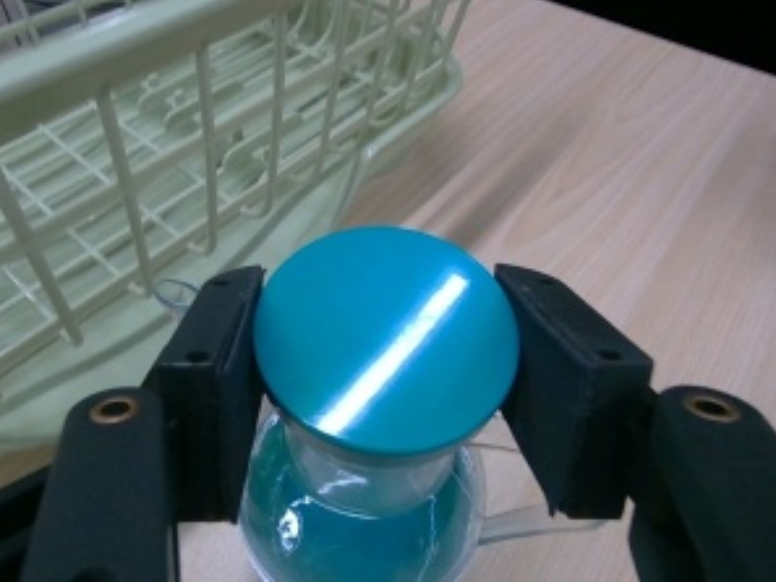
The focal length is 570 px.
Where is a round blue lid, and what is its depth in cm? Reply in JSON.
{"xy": [385, 332], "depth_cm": 7.9}
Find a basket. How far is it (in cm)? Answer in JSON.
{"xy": [145, 131], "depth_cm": 29.9}
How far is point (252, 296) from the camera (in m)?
0.089
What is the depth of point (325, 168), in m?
0.289
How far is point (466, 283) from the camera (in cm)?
8.6
